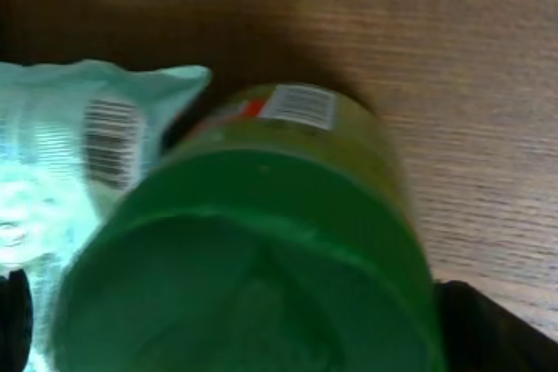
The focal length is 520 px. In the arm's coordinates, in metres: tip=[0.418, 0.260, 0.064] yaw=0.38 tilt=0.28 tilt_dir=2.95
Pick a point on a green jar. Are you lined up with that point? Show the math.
Green jar: at (249, 265)
Where the gripper would land: (219, 308)
Offset right in the picture ≈ 0.009 m
Offset up in the picture ≈ 0.019 m
Picture right, in the arm's axes = (cos(yaw), sin(yaw)) = (cos(0.38), sin(0.38)) = (0.929, 0.371)
Picture up, in the arm's axes = (-sin(yaw), cos(yaw)) = (-0.371, 0.929)
Move = offset right × picture right + offset up × picture up = 0.009 × (0.929, 0.371) + 0.019 × (-0.371, 0.929) = (0.001, 0.021) m
New position = tip + move = (0.418, 0.260) + (0.001, 0.021) = (0.419, 0.281) m
Length of the move = √(0.001² + 0.021²) = 0.021 m
Lined up (within 0.02 m)? 0.021 ≥ 0.02, so no
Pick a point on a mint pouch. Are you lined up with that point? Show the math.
Mint pouch: at (59, 148)
Where the gripper would land: (219, 308)
Offset right in the picture ≈ -0.047 m
Offset up in the picture ≈ 0.018 m
Picture right, in the arm's axes = (cos(yaw), sin(yaw)) = (cos(0.38), sin(0.38)) = (0.929, 0.371)
Picture up, in the arm's axes = (-sin(yaw), cos(yaw)) = (-0.371, 0.929)
Move = offset right × picture right + offset up × picture up = -0.047 × (0.929, 0.371) + 0.018 × (-0.371, 0.929) = (-0.050, -0.001) m
New position = tip + move = (0.418, 0.260) + (-0.050, -0.001) = (0.368, 0.259) m
Length of the move = √((-0.050)² + (-0.001)²) = 0.050 m
Lined up (within 0.02 m)? 0.050 ≥ 0.02, so no
